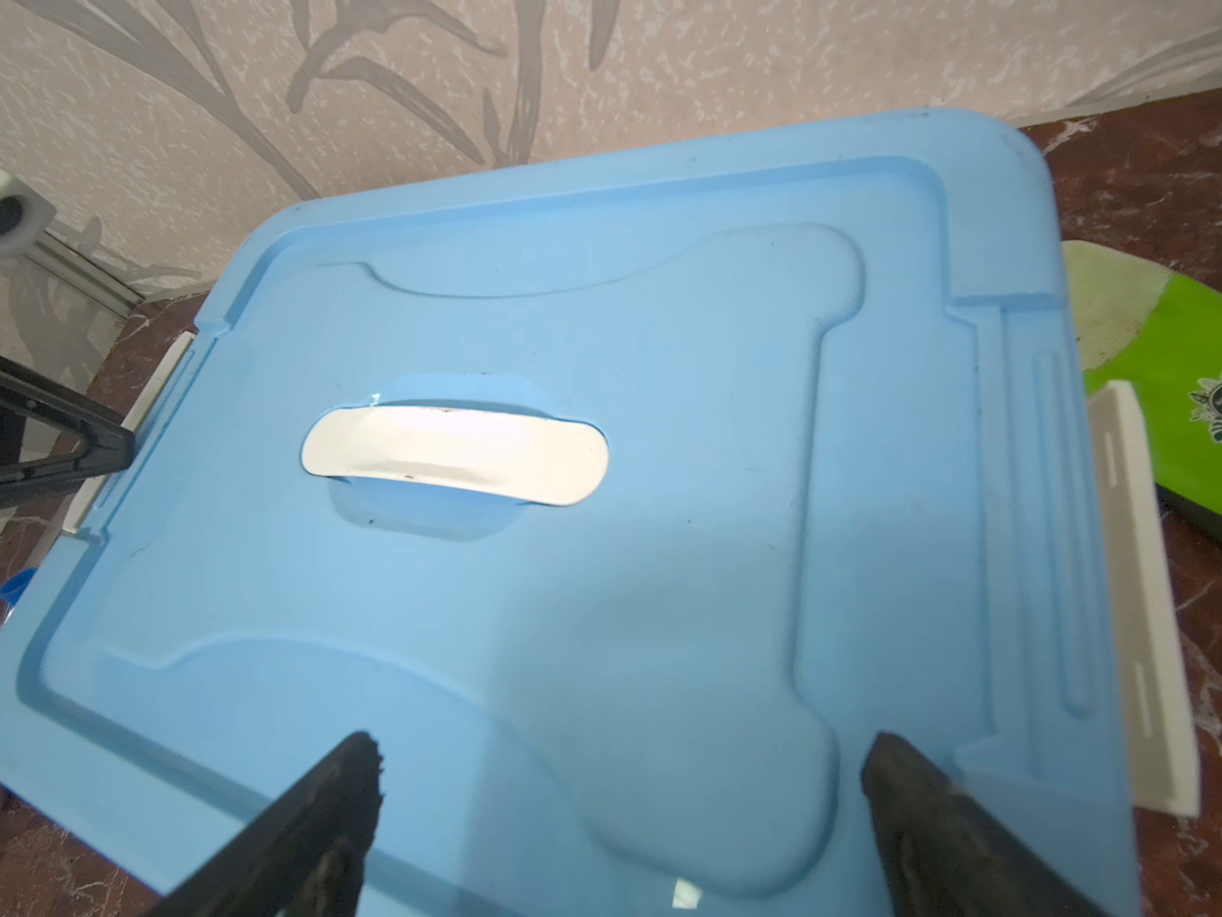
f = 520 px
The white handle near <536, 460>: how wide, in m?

0.024

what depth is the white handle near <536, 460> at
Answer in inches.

5.9

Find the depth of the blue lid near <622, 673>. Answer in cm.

11.8

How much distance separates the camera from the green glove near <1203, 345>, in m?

0.256

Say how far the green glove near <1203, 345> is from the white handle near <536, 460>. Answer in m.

0.336

